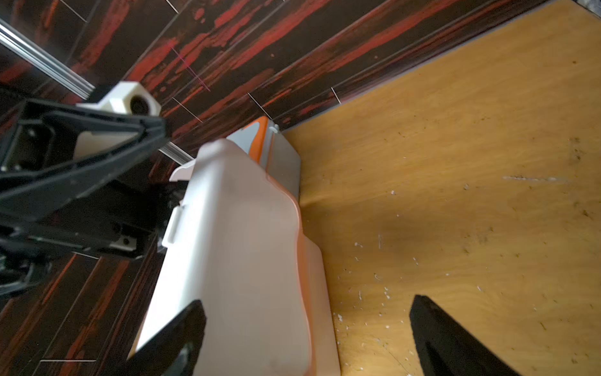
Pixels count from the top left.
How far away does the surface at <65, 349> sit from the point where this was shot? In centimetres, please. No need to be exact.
58cm.

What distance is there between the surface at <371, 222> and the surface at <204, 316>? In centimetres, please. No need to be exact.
Approximately 34cm.

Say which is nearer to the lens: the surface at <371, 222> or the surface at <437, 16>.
Should be the surface at <371, 222>.

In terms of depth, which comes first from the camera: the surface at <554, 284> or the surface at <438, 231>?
the surface at <554, 284>

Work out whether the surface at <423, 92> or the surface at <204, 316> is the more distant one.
That would be the surface at <423, 92>.

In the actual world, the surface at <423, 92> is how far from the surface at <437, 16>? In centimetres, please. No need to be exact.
About 15cm apart.

